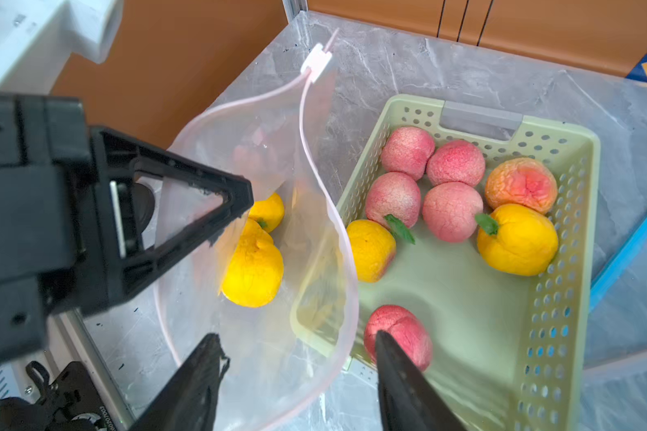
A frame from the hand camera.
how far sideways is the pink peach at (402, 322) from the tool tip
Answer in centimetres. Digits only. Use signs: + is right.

9.7

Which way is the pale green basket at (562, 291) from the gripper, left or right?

right

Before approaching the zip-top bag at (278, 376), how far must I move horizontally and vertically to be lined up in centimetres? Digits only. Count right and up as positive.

(-2.3, -22.5)

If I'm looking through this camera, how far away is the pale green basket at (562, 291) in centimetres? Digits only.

23.6

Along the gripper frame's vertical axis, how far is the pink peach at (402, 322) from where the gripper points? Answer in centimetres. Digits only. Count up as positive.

-13.0

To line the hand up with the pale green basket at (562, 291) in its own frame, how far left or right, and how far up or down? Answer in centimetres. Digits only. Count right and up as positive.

(22.7, -8.9)

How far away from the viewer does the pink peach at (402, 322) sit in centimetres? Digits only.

25.9

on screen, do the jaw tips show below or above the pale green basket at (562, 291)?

below

